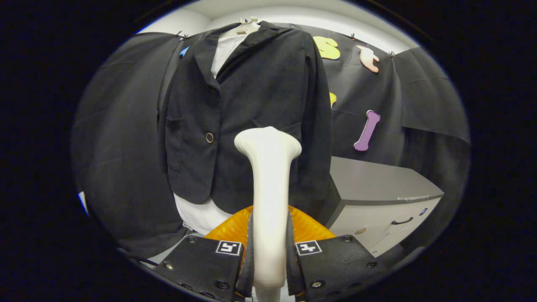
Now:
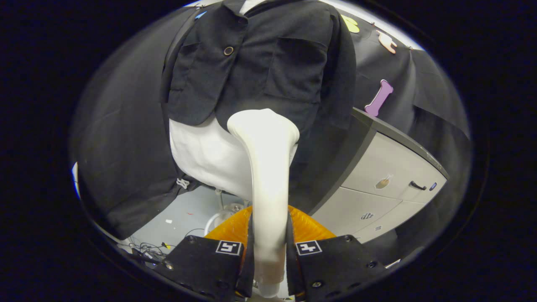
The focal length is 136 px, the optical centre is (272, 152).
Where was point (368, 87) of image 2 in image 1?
[355, 123]
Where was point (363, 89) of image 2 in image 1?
[350, 127]
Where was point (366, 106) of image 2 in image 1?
[354, 144]
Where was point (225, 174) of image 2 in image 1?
hidden
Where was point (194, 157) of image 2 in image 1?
[200, 223]
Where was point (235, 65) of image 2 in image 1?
[218, 155]
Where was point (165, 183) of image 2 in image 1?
[172, 225]
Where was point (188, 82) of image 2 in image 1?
[182, 164]
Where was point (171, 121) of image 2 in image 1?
[175, 194]
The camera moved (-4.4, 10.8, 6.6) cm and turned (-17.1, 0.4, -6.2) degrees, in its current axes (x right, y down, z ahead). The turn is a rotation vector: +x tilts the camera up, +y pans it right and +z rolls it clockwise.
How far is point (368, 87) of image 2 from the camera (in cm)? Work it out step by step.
Match in image 1: (355, 123)
Lens distortion: too large to triangulate
Depth by eye ≈ 55.3 cm
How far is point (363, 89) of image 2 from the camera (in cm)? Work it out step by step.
Match in image 1: (350, 127)
Lens distortion: too large to triangulate
Depth by eye ≈ 57.1 cm
